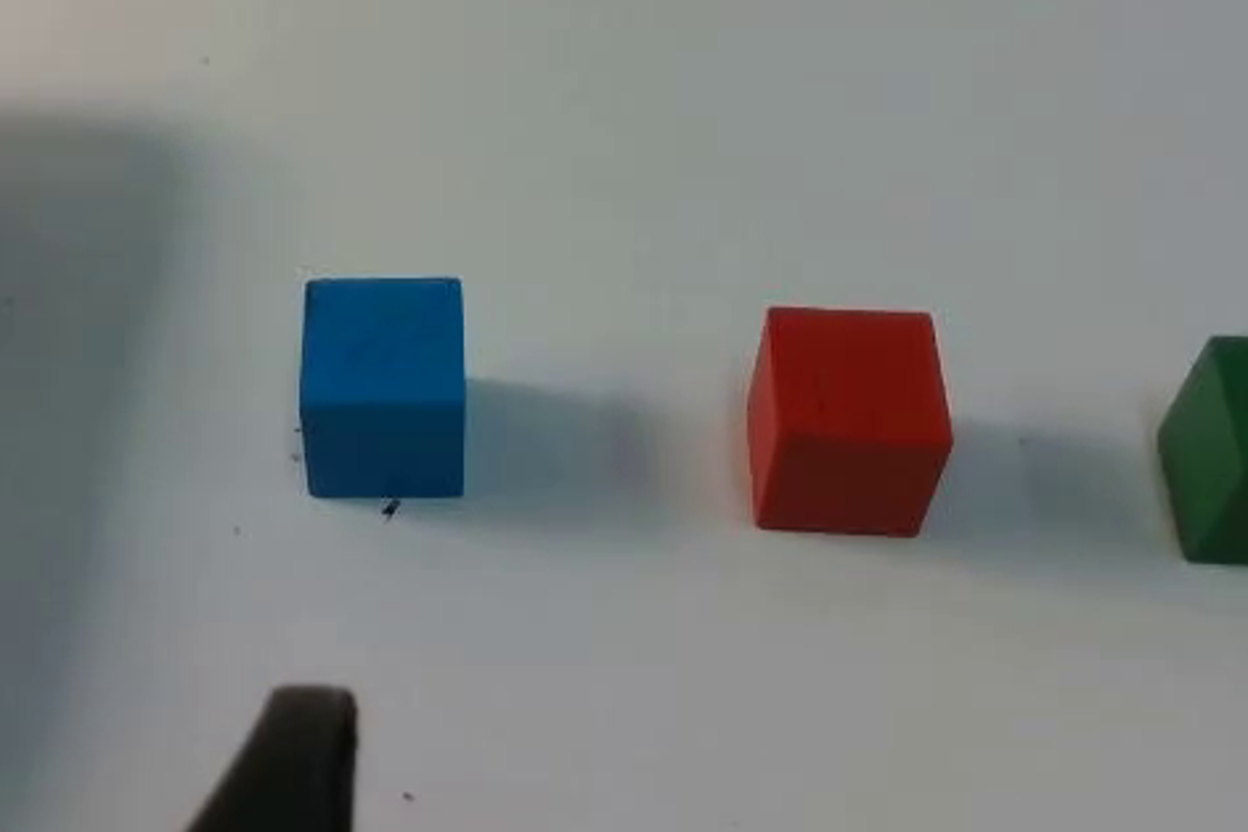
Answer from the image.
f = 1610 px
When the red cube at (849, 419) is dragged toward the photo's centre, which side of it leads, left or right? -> Left
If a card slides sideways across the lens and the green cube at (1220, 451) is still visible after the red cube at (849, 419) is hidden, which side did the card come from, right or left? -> Left
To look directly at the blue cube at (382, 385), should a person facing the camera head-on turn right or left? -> Right
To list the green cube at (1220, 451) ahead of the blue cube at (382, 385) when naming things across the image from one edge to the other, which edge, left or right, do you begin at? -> Right
